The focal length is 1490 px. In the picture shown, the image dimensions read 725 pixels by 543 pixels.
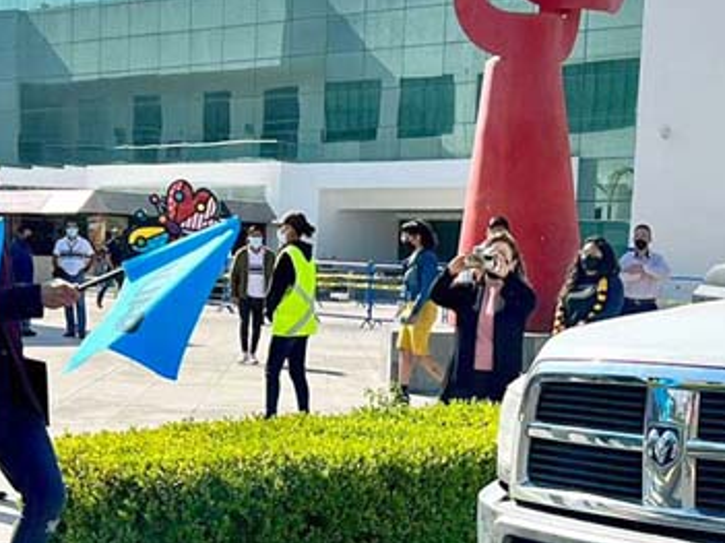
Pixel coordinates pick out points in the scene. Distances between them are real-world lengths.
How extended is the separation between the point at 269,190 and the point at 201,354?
37.5 meters

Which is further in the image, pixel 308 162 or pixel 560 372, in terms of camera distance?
pixel 308 162

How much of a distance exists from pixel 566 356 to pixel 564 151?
1214 centimetres

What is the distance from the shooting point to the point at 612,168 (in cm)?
4878

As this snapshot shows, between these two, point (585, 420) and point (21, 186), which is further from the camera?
point (21, 186)

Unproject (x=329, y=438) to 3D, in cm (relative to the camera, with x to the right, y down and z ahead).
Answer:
(-16, 81, 715)

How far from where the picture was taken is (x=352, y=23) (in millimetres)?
56808

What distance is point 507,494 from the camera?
511 centimetres

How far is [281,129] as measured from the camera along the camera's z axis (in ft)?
196

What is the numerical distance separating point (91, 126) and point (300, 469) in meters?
61.8

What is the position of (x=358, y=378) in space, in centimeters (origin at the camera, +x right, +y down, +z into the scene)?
(-5, 133, 1842)

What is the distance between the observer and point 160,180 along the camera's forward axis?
62.5 m

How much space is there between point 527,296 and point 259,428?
3.72 metres

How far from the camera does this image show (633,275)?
54.7ft

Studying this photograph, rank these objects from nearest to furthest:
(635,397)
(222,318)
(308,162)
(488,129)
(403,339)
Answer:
(635,397), (403,339), (488,129), (222,318), (308,162)

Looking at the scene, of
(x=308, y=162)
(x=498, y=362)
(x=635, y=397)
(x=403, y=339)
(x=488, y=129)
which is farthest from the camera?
(x=308, y=162)

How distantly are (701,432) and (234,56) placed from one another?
5750cm

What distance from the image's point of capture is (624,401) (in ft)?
15.3

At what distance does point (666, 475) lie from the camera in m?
4.47

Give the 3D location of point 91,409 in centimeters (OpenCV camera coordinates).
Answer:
(-247, 127, 1365)

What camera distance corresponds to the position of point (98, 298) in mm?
30033

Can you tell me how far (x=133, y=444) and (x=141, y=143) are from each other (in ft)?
193
